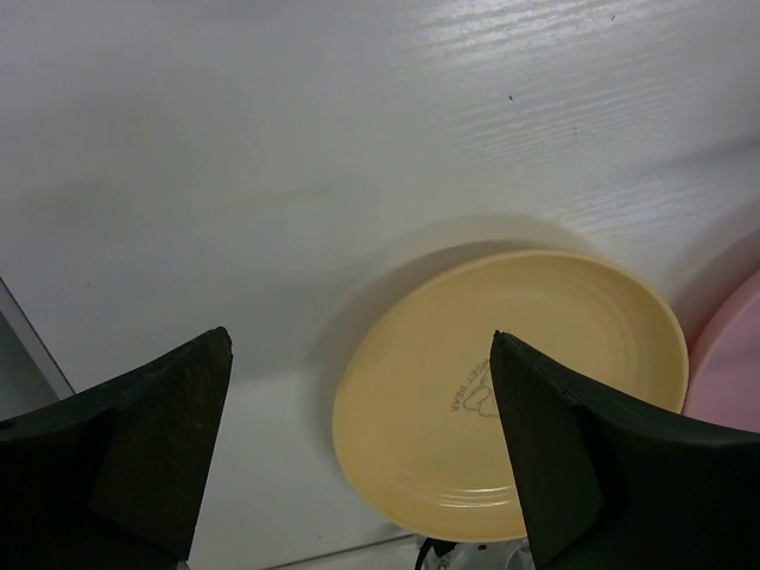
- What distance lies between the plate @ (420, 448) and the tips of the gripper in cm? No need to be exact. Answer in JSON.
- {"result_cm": 16}
